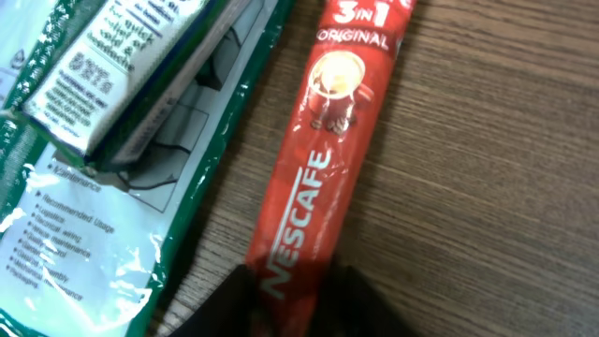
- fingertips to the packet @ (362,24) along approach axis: 1.3 in
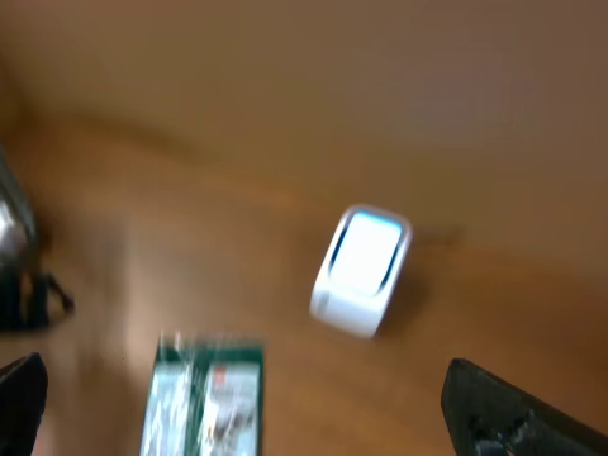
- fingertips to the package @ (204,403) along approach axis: 11.5 in
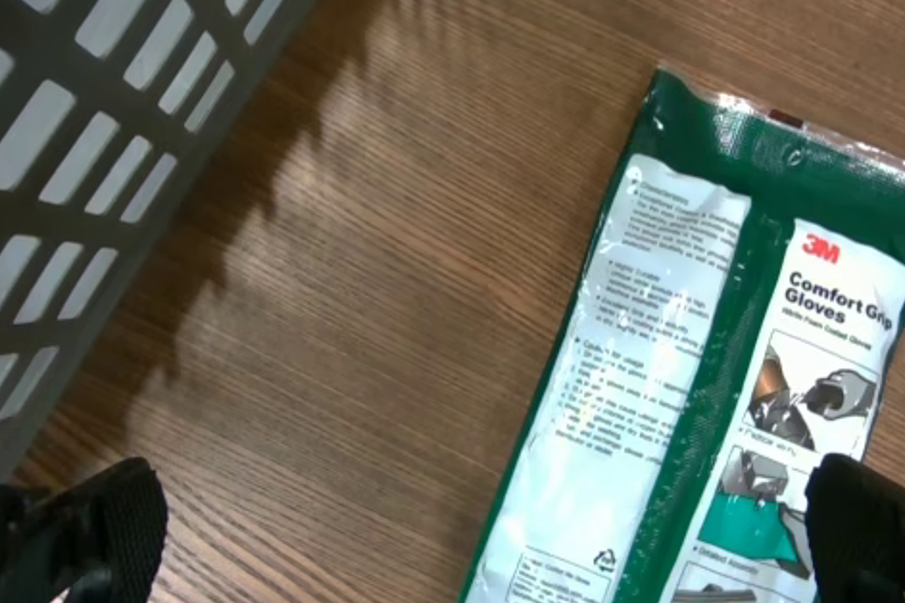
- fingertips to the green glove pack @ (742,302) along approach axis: 5.6 in
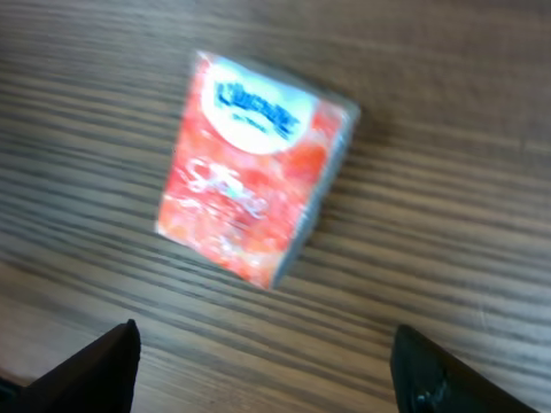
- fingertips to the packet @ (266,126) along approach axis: 1.8 in
